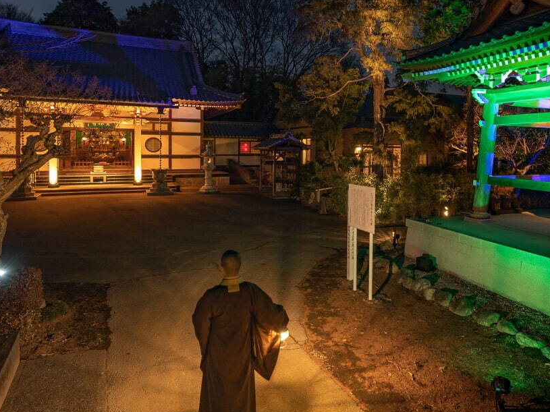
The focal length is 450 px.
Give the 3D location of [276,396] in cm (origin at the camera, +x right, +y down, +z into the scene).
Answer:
(6, 184, 465)

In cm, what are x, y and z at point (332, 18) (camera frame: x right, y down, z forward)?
(186, -608, 1389)

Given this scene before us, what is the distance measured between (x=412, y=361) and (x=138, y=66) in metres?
23.1

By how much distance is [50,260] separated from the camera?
33.7 feet

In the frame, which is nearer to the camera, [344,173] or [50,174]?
[344,173]

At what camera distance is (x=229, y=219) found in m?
15.1

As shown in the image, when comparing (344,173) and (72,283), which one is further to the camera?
(344,173)

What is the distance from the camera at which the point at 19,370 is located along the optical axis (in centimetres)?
549

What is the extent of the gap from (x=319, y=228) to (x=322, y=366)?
323 inches

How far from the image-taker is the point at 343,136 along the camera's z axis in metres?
25.3

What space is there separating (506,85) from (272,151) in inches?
563

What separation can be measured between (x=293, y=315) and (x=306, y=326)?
46cm

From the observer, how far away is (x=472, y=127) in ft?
40.8

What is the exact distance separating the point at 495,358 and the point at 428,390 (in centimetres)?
106

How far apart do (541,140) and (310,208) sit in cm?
864

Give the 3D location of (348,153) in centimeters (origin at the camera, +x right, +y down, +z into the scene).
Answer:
(427, -303, 2510)

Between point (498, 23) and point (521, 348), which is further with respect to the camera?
point (498, 23)

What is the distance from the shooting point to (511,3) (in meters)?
6.87

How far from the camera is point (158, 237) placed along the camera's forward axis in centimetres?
1252

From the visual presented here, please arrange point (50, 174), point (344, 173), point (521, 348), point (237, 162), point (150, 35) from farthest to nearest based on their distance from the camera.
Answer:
point (150, 35), point (237, 162), point (50, 174), point (344, 173), point (521, 348)

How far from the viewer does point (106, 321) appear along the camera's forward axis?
22.6 feet

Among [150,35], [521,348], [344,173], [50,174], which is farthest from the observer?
[150,35]

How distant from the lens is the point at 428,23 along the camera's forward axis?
1353 cm
